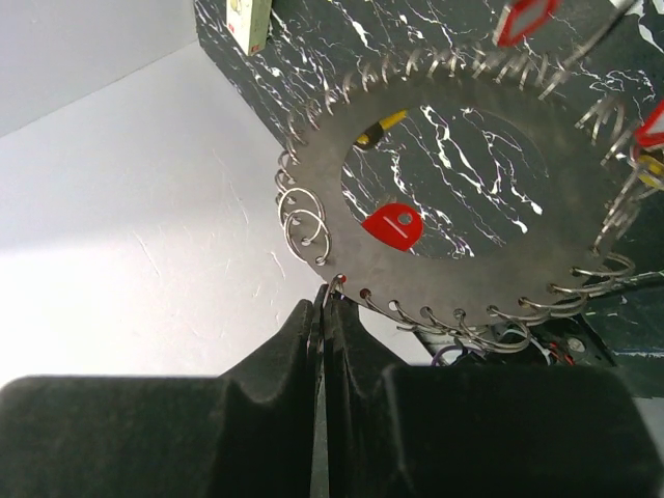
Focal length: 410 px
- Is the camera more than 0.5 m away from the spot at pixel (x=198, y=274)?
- Yes.
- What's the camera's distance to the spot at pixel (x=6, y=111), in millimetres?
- 690 mm.
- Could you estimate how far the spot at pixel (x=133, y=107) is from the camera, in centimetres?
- 78.6 cm.
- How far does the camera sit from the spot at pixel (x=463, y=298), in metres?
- 0.155 m.
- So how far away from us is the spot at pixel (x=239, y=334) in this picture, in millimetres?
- 748 mm.
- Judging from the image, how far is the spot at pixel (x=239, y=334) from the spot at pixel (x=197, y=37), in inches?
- 24.0 in.
